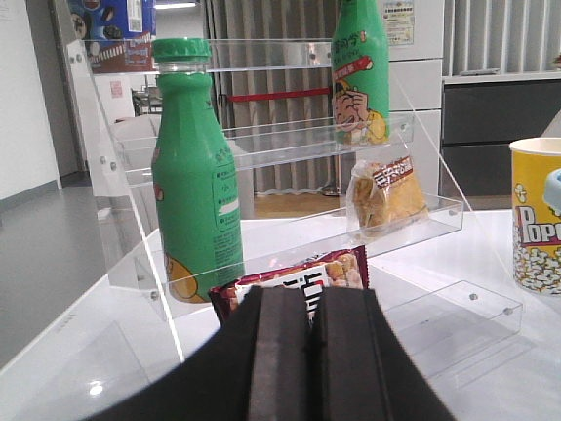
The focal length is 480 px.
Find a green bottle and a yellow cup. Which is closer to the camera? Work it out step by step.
Green bottle: at (193, 170), depth ≈ 36.0 cm
Yellow cup: at (540, 229), depth ≈ 56.6 cm
Compare the depths: 36.0 < 56.6
Closer to the camera: green bottle
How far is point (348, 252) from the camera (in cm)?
41.4
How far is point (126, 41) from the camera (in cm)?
47.0
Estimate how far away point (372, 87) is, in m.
0.53
